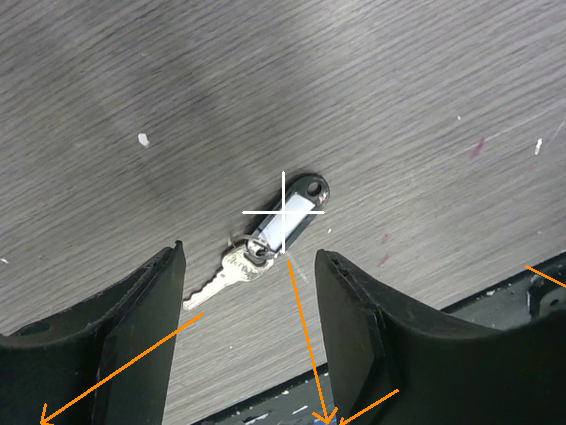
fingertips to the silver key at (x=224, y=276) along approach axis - 0.012 m
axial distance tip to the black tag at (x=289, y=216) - 0.025 m
